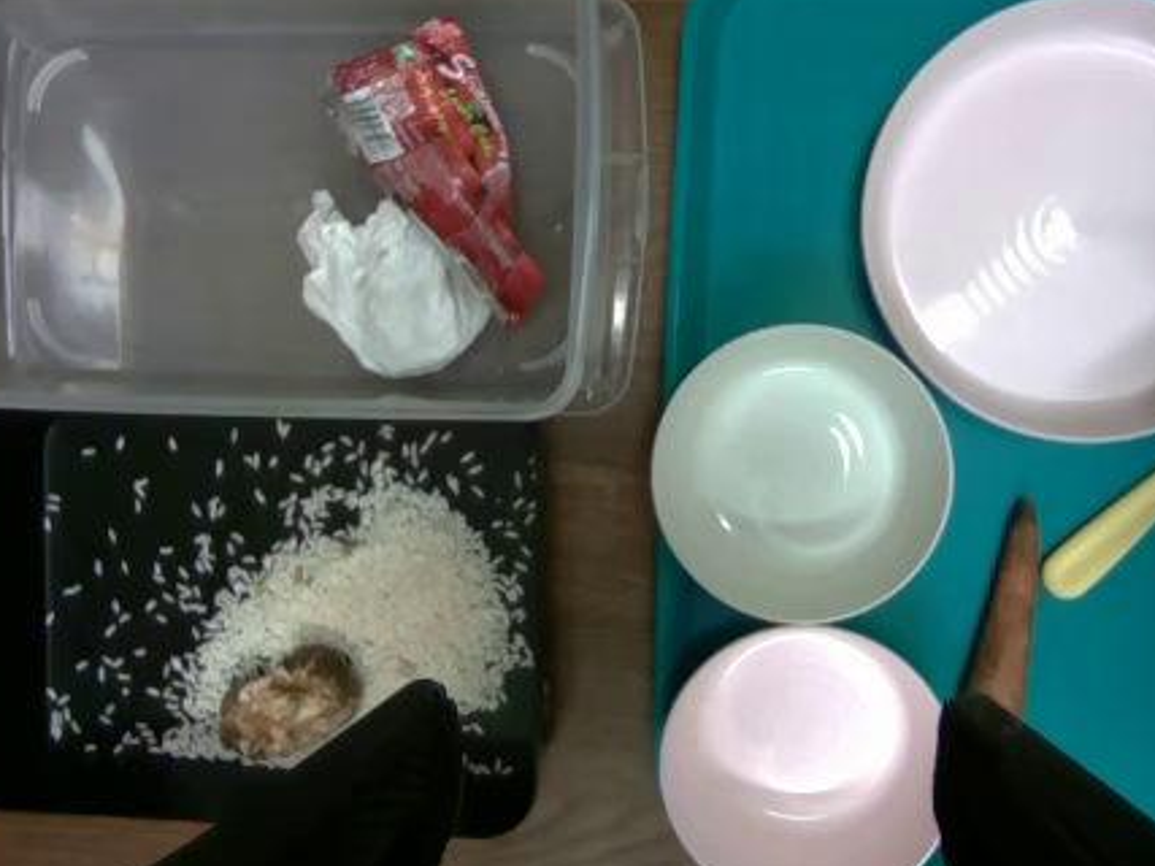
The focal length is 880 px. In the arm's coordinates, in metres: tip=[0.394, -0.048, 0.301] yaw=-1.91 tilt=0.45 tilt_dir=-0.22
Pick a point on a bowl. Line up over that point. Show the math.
Bowl: pixel (802, 472)
Going straight down, the gripper lands at: (736, 486)
Gap right in the image ≈ 0.029 m
Gap up in the image ≈ 0.006 m
Image right, in the arm's axes = (cos(yaw), sin(yaw)) = (cos(-1.91), sin(-1.91)) = (-0.333, -0.943)
Image up, in the arm's axes = (-sin(yaw), cos(yaw)) = (0.943, -0.333)
Move = gap right · image right + gap up · image up = 0.029 · (-0.333, -0.943) + 0.006 · (0.943, -0.333) = (-0.004, -0.029) m
New position = tip + move = (0.394, -0.048) + (-0.004, -0.029) = (0.390, -0.077) m
Distance to move = √((-0.004)² + (-0.029)²) = 0.029 m
Lined up before the move (within 0.02 m)? 0.029 ≥ 0.02, so no
